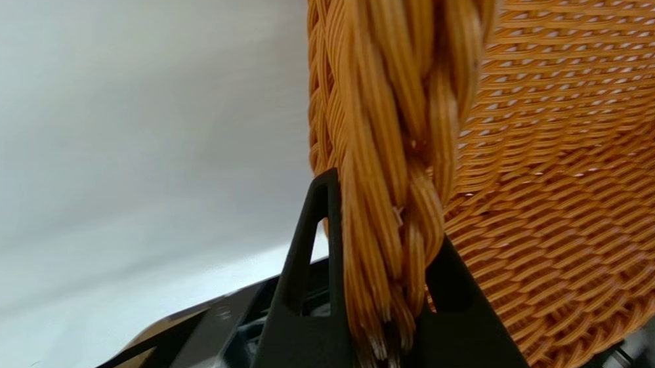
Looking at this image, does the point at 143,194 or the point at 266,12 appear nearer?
the point at 266,12

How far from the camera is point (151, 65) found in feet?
0.57

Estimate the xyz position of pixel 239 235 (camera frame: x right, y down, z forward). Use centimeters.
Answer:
(-5.1, 3.0, 24.9)

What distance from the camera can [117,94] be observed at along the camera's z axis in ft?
0.58

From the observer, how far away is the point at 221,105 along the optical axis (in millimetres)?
197

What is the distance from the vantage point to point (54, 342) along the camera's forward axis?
0.24 m

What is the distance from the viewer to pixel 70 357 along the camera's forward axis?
0.26 m

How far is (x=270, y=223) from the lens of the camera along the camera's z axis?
0.831 feet

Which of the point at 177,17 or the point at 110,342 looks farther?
the point at 110,342

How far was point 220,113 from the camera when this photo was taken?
0.20 meters

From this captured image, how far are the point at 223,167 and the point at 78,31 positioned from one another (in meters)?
0.09

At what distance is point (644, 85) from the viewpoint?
0.24m

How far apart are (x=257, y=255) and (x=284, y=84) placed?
11.3 centimetres

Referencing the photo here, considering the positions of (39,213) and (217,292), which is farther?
(217,292)

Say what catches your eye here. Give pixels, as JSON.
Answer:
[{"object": "basket", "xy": [564, 157]}]

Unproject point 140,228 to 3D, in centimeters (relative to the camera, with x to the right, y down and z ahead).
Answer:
(-9.7, 2.3, 22.0)

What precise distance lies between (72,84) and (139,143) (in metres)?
0.04

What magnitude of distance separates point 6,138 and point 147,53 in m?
0.07
